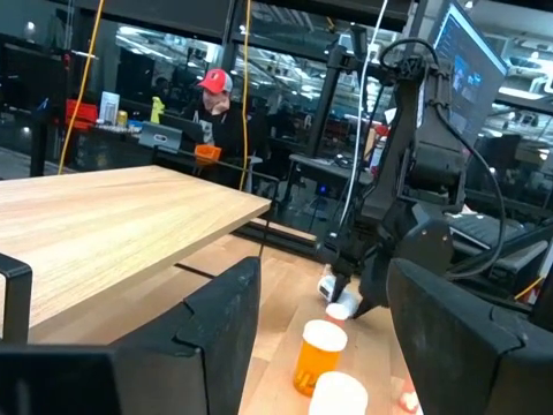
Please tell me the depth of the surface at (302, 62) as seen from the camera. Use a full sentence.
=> From the viewpoint of this photo, the surface at (302, 62) is 308 cm away.
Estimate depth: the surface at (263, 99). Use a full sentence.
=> The distance between the lens and the surface at (263, 99) is 318 cm.
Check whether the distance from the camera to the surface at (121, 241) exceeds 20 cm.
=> Yes.
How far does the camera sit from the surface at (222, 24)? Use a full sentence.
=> The distance from the camera to the surface at (222, 24) comes out to 306 cm.
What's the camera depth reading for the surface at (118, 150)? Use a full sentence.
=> The surface at (118, 150) lies at roughly 225 cm from the camera.
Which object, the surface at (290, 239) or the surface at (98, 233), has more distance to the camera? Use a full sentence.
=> Between the surface at (290, 239) and the surface at (98, 233), the greater distance from the camera belongs to the surface at (290, 239).
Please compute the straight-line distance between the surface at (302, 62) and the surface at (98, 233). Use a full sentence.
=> The direct distance between the surface at (302, 62) and the surface at (98, 233) works out to 306 cm.
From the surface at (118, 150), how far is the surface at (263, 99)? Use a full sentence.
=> distance from the surface at (118, 150) to the surface at (263, 99) is roughly 137 cm
